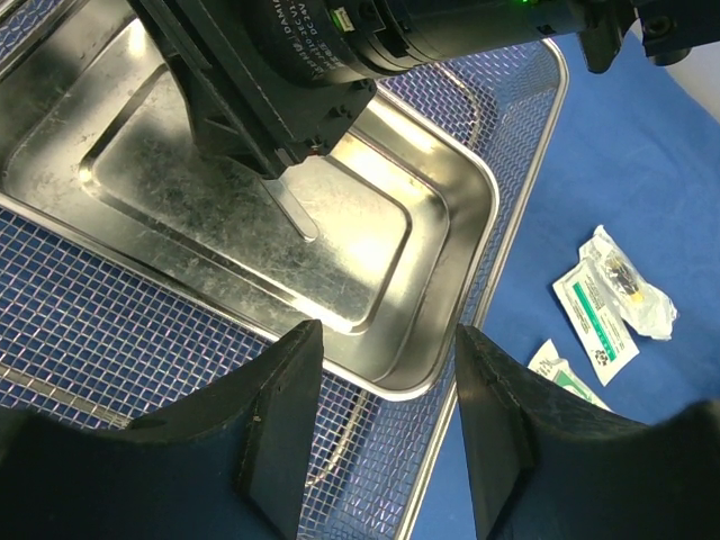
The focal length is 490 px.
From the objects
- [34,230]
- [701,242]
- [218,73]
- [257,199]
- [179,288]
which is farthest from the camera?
[701,242]

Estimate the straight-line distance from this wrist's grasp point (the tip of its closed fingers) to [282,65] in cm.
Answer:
9.7

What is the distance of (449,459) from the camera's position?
0.304m

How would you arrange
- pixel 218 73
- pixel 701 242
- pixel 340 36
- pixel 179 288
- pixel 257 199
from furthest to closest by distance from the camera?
pixel 701 242, pixel 257 199, pixel 179 288, pixel 218 73, pixel 340 36

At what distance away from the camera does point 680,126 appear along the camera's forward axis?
0.486 metres

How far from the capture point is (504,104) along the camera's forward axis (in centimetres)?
36.8

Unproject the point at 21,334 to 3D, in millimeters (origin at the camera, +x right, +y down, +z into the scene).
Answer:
(-152, 29, 229)

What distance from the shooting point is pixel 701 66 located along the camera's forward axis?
494mm

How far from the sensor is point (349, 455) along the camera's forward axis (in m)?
0.277

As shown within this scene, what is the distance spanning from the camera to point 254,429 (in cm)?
7.9

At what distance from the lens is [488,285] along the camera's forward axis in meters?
0.261

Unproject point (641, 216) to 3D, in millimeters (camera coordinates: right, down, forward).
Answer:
(261, -49, 430)

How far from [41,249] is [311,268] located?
0.131m

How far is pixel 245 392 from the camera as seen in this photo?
9.0 centimetres

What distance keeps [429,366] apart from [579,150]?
0.888 ft

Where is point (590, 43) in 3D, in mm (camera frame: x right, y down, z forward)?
(62, -61, 126)

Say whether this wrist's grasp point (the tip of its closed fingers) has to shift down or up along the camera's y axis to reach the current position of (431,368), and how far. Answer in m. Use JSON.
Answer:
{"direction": "down", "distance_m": 0.033}

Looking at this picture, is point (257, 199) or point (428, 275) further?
point (428, 275)

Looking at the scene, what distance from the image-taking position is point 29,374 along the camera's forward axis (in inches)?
8.91

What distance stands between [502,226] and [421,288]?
0.214 ft

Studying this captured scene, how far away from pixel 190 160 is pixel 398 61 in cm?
16.0

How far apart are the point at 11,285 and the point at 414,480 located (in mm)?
205

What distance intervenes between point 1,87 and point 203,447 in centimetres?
22.0

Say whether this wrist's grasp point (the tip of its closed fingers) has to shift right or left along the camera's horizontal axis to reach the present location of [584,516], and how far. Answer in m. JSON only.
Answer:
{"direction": "right", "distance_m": 0.017}

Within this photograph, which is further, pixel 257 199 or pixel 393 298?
pixel 393 298

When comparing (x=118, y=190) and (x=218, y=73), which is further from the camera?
(x=118, y=190)

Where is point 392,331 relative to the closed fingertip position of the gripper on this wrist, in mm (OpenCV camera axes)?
(12, 19, 151)
